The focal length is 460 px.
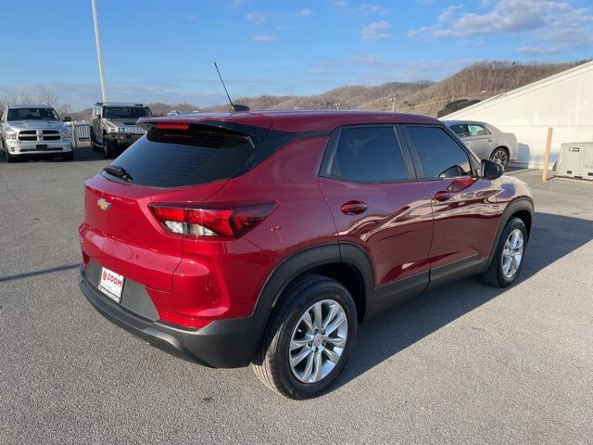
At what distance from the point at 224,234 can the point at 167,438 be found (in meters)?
1.14

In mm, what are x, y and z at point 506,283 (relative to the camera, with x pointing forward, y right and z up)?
(4629, 2116, -612)

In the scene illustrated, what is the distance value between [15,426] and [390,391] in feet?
7.05

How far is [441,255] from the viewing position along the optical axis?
12.1 ft

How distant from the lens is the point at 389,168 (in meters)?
3.28

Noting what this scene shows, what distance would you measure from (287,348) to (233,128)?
4.27 feet

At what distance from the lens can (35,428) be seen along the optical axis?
8.09ft

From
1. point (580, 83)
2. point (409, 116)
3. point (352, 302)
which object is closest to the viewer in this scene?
point (352, 302)

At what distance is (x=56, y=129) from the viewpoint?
1516cm

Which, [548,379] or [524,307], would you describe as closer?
[548,379]

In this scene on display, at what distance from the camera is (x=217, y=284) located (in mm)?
2342

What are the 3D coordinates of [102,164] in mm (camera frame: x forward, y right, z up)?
(15508, -6557, 1956)

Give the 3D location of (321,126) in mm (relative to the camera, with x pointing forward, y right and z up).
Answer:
(2916, 156, 609)

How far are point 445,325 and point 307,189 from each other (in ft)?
6.36

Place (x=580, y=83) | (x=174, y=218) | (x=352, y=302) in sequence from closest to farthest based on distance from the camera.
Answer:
(x=174, y=218), (x=352, y=302), (x=580, y=83)

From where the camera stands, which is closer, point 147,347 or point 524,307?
point 147,347

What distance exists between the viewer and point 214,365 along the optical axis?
8.20ft

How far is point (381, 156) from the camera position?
3271 millimetres

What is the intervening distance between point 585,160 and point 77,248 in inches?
483

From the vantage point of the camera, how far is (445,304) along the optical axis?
13.9 feet

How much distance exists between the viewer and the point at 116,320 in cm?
271

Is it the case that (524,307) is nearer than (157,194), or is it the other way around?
(157,194)

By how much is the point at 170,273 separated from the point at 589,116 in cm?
1528
